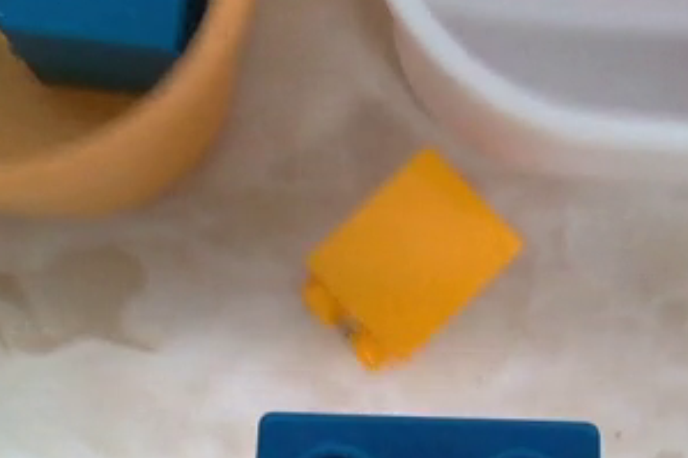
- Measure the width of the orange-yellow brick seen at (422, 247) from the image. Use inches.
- about 1.6 inches
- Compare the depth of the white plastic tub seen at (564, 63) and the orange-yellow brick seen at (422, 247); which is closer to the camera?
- the orange-yellow brick
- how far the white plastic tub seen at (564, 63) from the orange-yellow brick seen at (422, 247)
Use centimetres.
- about 7.4 centimetres
